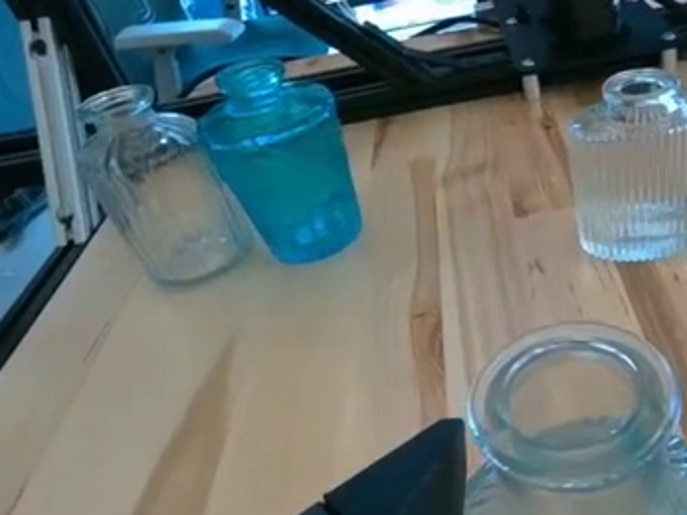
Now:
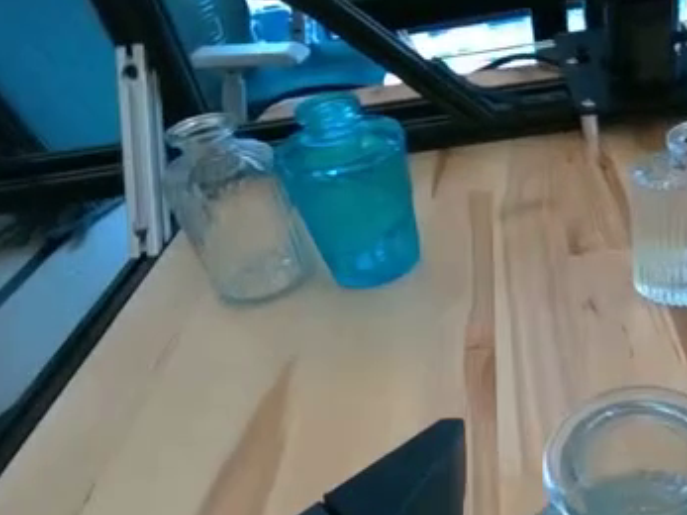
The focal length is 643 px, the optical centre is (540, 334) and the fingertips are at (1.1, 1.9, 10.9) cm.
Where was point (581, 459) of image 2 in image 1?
[508, 402]
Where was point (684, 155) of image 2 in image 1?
[621, 105]
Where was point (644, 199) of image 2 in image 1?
[583, 152]
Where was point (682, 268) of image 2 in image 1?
[626, 223]
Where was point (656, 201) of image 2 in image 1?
[595, 154]
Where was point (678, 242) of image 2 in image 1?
[620, 196]
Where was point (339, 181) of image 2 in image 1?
[269, 152]
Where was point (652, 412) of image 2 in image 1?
[584, 348]
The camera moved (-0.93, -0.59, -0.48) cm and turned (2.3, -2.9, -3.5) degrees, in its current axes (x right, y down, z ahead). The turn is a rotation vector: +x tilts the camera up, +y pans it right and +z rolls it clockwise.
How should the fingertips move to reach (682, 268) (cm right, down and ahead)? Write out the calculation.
Match in image 1: (626, 223)
Lens distortion: small
Without the rotation = (626, 223) rotated by (-2.3, 2.9, 3.5) degrees = (665, 255)
Shift in x = 665 - 682 = -17 px
Pixels from centre = 665 - 540 = 125 px
Depth = (focal length · move right - pixels from centre · move ahead) / shift = (643 · (-0.93) - 125 · (-0.48)) / (-17) = (-597.99 - (-60)) / (-17) = -537.99 / (-17) = 31.6 cm
Right of the camera = (x - centre x) · depth / focal length = (682 - 540) · 31.6 / 643 = 7.0 cm
Down from the camera = (y - centre y) · depth / focal length = (268 - 334) · 31.6 / 643 = -3.2 cm
From the fingertips = (right, down, depth) - fingertips = (7.0, -3.2, 31.6) - (1.1, 1.9, 10.9) = (5.9, -5.1, 20.7) cm
Between the fingers? no
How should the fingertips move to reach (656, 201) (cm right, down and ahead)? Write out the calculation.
Match in image 1: (595, 154)
Lens distortion: small
Without the rotation = (595, 154) rotated by (-2.3, 2.9, 3.5) degrees = (637, 185)
Shift in x = 637 - 656 = -19 px
Pixels from centre = 637 - 540 = 97 px
Depth = (focal length · move right - pixels from centre · move ahead) / shift = (643 · (-0.93) - 97 · (-0.48)) / (-19) = (-597.99 - (-46.56)) / (-19) = -551.43 / (-19) = 29.0 cm
Right of the camera = (x - centre x) · depth / focal length = (656 - 540) · 29.0 / 643 = 5.2 cm
Down from the camera = (y - centre y) · depth / focal length = (201 - 334) · 29.0 / 643 = -6.0 cm
From the fingertips = (right, down, depth) - fingertips = (5.2, -6.0, 29.0) - (1.1, 1.9, 10.9) = (4.1, -7.9, 18.1) cm
Between the fingers? no
